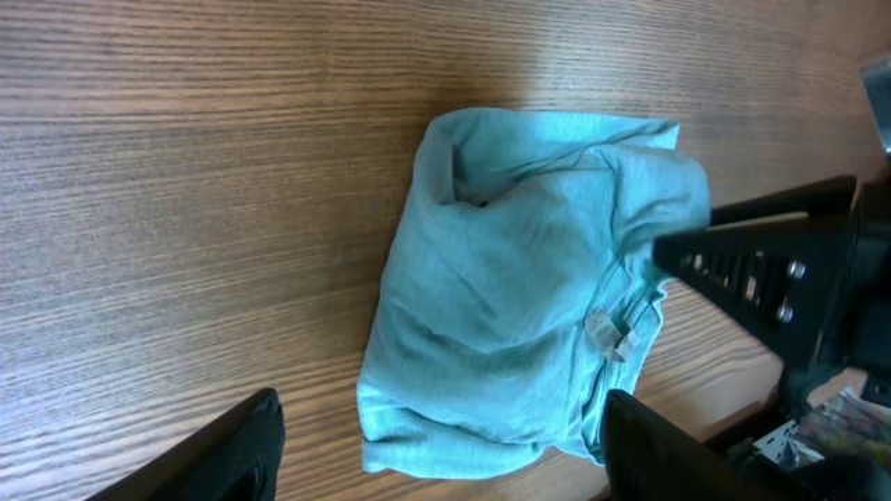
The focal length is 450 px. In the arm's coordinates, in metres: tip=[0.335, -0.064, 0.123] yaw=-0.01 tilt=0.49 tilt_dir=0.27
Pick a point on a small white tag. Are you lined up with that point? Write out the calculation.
Small white tag: at (617, 345)
Going straight down, the gripper lands at: (309, 238)
Error right in the image ≈ 0.163 m
Error up in the image ≈ -0.075 m
Image right, in the arm's axes = (cos(yaw), sin(yaw)) = (cos(-0.01), sin(-0.01)) = (1.000, -0.010)
Image up, in the arm's axes = (-sin(yaw), cos(yaw)) = (0.010, 1.000)
Move = error right × image right + error up × image up = 0.163 × (1.000, -0.010) + (-0.075) × (0.010, 1.000) = (0.162, -0.077) m
Goal = tip + move = (0.335, -0.064) + (0.162, -0.077) = (0.497, -0.141) m
Distance to move = √(0.162² + (-0.077)²) = 0.179 m
Lined up (within 0.02 m)? 0.179 ≥ 0.02, so no
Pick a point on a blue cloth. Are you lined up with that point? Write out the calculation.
Blue cloth: at (549, 192)
Going straight down, the gripper lands at: (309, 238)
Error right in the image ≈ 0.117 m
Error up in the image ≈ 0.017 m
Image right, in the arm's axes = (cos(yaw), sin(yaw)) = (cos(-0.01), sin(-0.01)) = (1.000, -0.010)
Image up, in the arm's axes = (-sin(yaw), cos(yaw)) = (0.010, 1.000)
Move = error right × image right + error up × image up = 0.117 × (1.000, -0.010) + 0.017 × (0.010, 1.000) = (0.117, 0.016) m
Goal = tip + move = (0.335, -0.064) + (0.117, 0.016) = (0.452, -0.048) m
Distance to move = √(0.117² + 0.016²) = 0.118 m
Lined up (within 0.02 m)? 0.118 ≥ 0.02, so no
